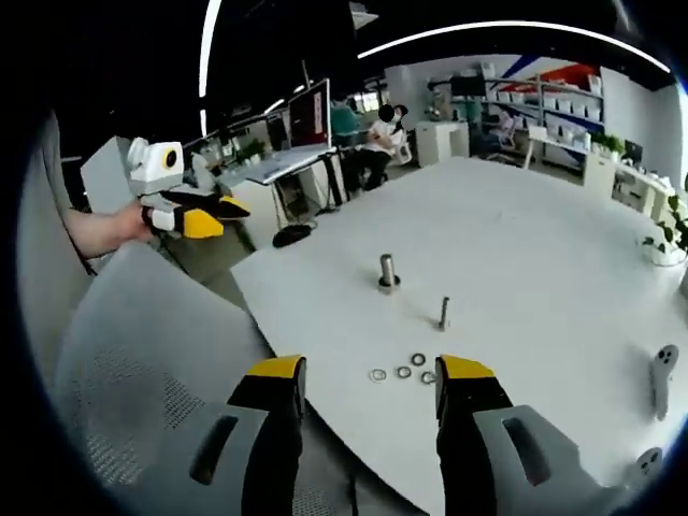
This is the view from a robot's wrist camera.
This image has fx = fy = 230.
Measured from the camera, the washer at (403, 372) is 9.9 in away.
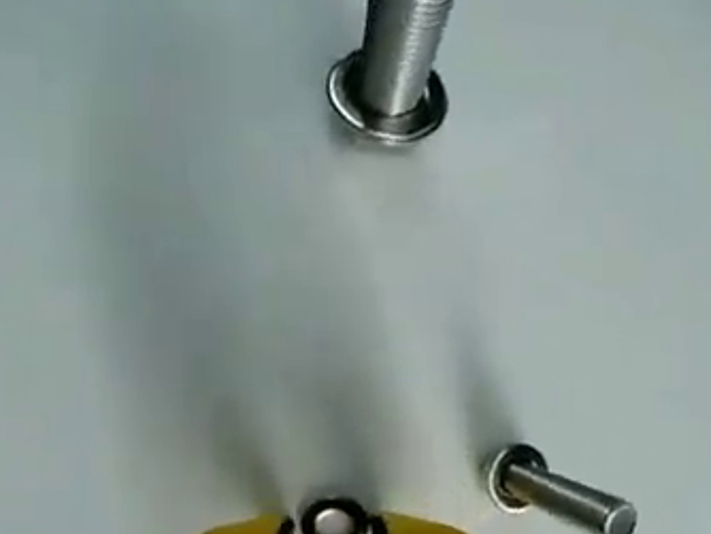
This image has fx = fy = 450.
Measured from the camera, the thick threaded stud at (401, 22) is 3.6 in away.
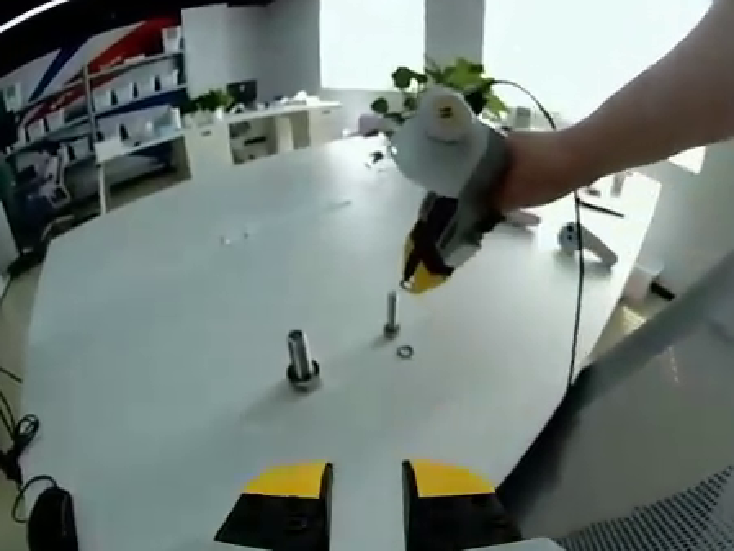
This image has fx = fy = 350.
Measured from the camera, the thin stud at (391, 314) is 15.3 in away.
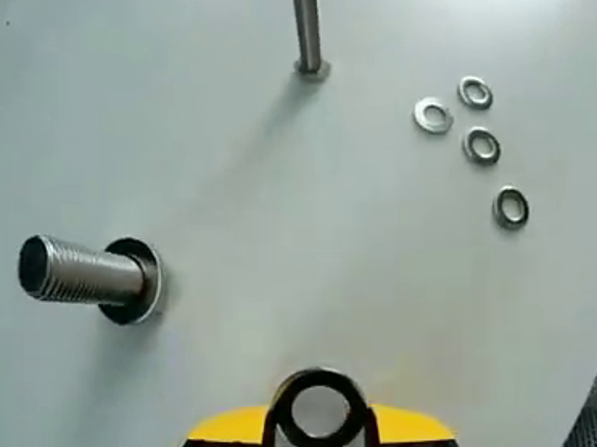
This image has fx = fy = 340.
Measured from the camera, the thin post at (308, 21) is 4.5 in away.
